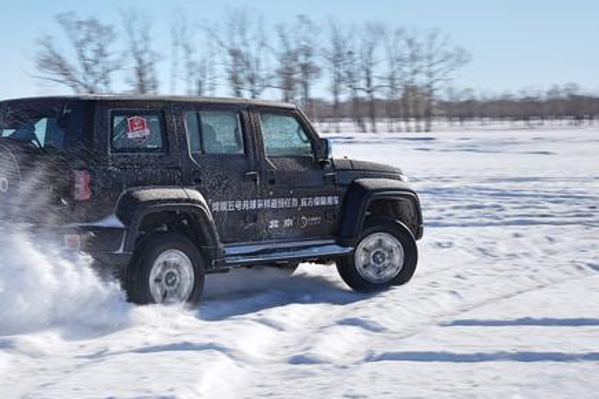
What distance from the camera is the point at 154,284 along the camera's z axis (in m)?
7.51

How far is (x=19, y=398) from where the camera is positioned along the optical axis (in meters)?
5.32

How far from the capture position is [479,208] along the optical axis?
16727 mm

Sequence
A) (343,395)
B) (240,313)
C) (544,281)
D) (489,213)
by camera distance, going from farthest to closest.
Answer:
1. (489,213)
2. (544,281)
3. (240,313)
4. (343,395)

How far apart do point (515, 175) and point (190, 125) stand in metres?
19.4

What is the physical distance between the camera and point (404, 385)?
5524mm

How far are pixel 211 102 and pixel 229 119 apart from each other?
241 mm

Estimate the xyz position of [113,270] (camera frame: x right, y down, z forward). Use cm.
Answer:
(-155, 59, 735)

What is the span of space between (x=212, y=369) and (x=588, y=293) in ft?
14.2

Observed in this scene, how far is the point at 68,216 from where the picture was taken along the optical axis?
23.1 ft

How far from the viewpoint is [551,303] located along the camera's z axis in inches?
319

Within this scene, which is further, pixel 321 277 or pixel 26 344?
pixel 321 277

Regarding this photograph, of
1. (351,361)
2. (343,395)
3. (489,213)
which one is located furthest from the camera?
(489,213)

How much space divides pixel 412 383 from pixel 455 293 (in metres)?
3.32

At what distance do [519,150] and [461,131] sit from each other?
112 ft

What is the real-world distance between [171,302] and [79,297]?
33.7 inches

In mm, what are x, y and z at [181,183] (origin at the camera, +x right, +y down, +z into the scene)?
(-1026, -137, 7657)

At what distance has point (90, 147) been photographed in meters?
7.10

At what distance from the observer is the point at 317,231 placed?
28.5 feet

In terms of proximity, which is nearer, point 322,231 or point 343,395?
point 343,395

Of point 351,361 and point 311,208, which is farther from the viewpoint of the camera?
point 311,208

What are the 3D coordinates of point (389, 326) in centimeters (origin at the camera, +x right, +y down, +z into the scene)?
(74, 105, 735)

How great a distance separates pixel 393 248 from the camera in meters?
9.15
